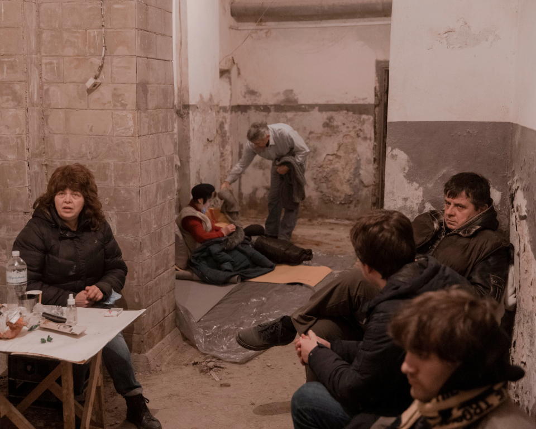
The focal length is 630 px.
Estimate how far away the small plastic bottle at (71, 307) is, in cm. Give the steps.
Edges: (71, 293), (71, 325)
Physical size ≈ 15.6 cm
Size in the image = 325 − 293 = 32 px
Depth = focal length × physical size / size in the image = 630 × 15.6 / 32 = 307.1 cm
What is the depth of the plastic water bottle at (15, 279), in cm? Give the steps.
Edges: (15, 250), (17, 305)
Physical size ≈ 28.1 cm
Size in the image = √((17 − 15)² + (305 − 250)²) = 55 px
Depth = focal length × physical size / size in the image = 630 × 28.1 / 55 = 321.9 cm
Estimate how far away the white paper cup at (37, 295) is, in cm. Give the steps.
Edges: (25, 294), (42, 294)
Physical size ≈ 8.5 cm
Size in the image = 42 − 25 = 17 px
Depth = focal length × physical size / size in the image = 630 × 8.5 / 17 = 315.0 cm
